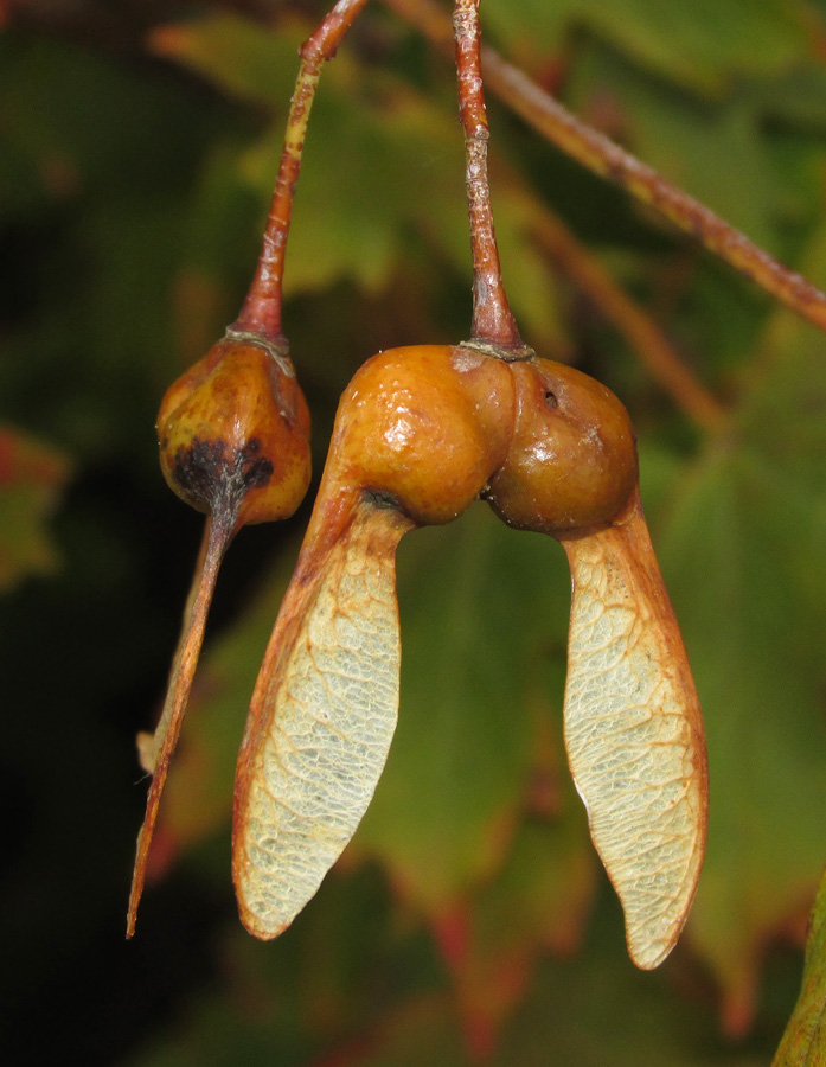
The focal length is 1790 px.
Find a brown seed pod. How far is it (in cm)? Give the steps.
Location: (615, 649)
Edge pixels: (554, 364), (672, 947)
Apparent span = √((672 - 554)² + (947 - 364)²) = 595 px
Physical span ≈ 3.1 cm
Depth = focal length × physical span / apparent span = 1790 × 3.1 / 595 = 9.3 cm
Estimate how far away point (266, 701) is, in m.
0.09
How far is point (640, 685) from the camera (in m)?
0.09
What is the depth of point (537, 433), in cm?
9.1
